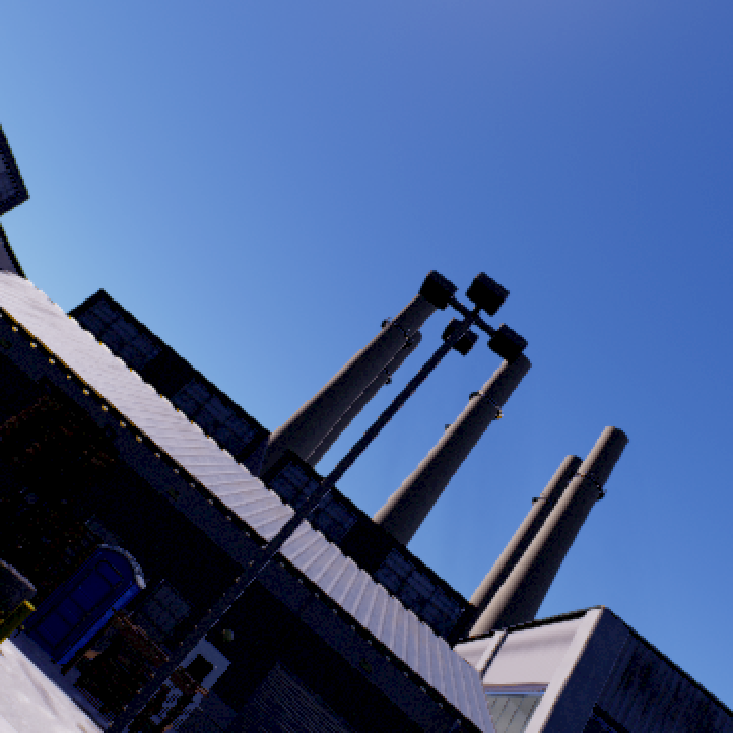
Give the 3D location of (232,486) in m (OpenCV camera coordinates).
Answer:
(-4.38, 3.96, 22.41)

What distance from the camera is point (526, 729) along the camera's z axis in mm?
17997

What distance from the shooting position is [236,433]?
99.5 feet

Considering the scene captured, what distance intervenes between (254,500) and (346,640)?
6.42 meters

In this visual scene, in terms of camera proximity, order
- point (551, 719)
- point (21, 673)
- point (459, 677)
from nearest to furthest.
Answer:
1. point (21, 673)
2. point (551, 719)
3. point (459, 677)

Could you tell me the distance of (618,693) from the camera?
1816 cm

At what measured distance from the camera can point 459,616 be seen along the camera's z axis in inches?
1121

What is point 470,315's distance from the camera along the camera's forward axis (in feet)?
42.6

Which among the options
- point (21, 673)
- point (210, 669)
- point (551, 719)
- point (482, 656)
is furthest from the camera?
point (482, 656)

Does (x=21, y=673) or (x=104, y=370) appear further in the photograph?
(x=104, y=370)

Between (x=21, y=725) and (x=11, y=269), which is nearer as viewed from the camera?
(x=21, y=725)

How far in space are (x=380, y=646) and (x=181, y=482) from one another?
10875 millimetres

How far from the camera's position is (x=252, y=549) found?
25.3 metres

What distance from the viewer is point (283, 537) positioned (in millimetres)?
10569

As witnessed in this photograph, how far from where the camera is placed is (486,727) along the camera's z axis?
18.9 m

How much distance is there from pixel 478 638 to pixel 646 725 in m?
11.8

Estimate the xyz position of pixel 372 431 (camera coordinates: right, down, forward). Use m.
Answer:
(0.16, 1.12, 11.58)

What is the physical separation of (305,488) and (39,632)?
1319 centimetres

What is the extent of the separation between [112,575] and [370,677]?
10373 millimetres

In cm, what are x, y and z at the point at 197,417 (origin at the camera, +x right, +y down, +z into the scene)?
(-753, 224, 3035)

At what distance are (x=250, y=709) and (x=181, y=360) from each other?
1515 centimetres

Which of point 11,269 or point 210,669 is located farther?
point 11,269

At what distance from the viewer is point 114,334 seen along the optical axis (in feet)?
103
